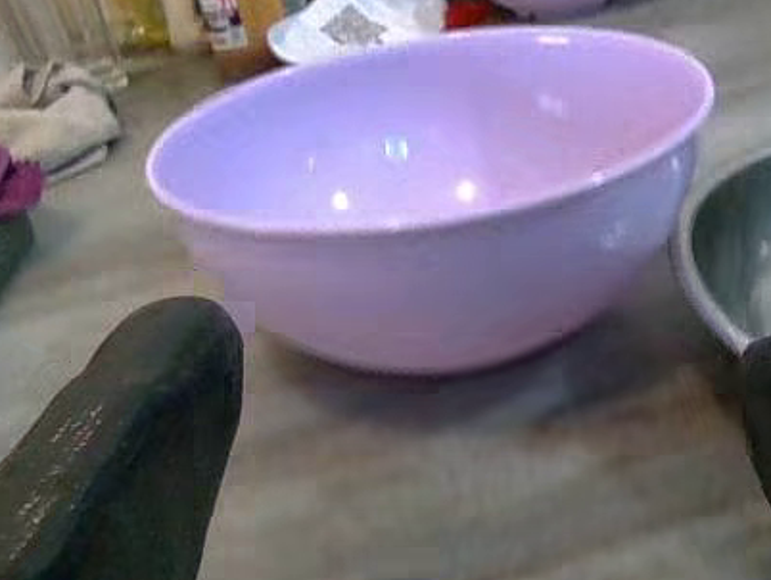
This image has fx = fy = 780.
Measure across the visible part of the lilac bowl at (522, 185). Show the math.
Physical size ≈ 11.2 cm
Edges: (197, 262), (698, 144)
Apparent size = sqrt((698 - 197)^2 + (262 - 144)^2) = 515 px
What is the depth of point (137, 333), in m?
0.09
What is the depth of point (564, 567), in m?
0.15
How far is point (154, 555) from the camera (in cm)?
7.2
